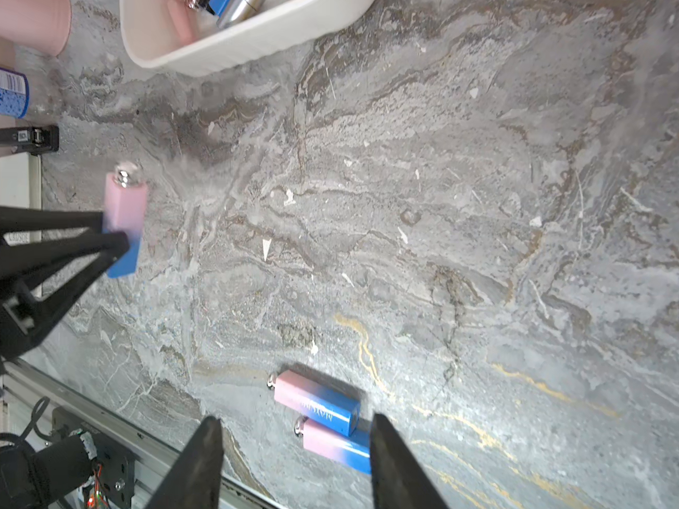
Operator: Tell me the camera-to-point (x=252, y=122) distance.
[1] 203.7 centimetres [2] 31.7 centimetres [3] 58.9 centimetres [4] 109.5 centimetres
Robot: [2]
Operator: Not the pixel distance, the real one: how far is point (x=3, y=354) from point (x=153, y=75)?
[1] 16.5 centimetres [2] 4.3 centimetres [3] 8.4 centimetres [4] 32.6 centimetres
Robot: [4]
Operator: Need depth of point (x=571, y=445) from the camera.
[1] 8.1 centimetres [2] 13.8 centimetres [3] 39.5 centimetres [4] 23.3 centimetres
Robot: [4]
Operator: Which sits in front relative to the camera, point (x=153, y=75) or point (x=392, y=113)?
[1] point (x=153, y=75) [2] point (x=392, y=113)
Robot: [2]
